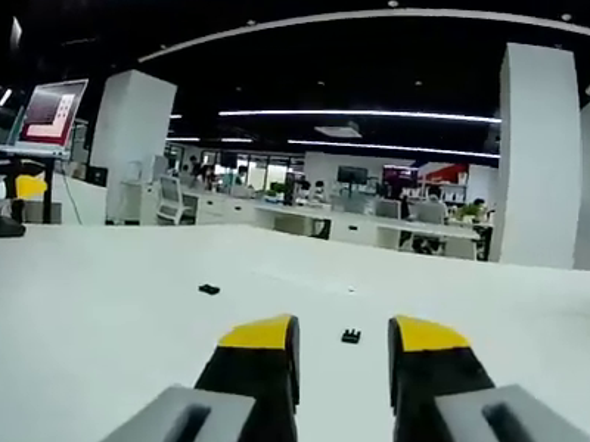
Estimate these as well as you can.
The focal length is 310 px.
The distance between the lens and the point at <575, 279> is 23.4 inches.
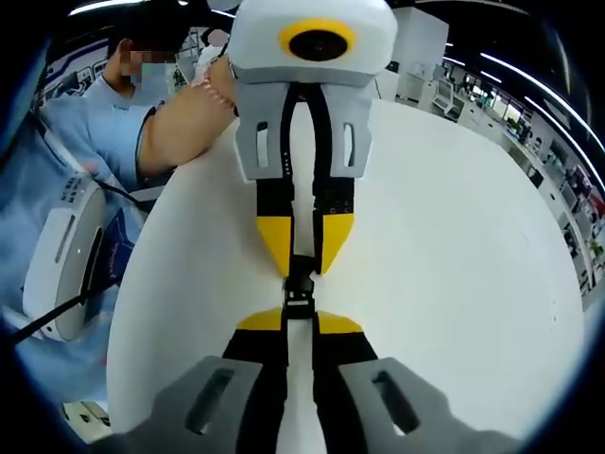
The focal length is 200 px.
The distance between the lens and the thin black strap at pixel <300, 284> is 5.1 inches.
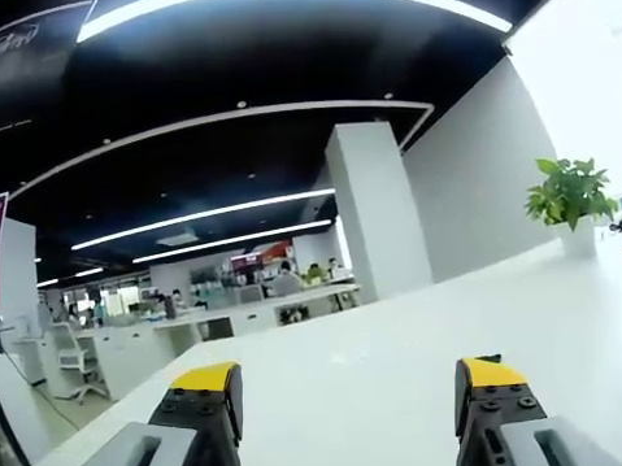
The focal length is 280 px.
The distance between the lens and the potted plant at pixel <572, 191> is 21.8 inches.
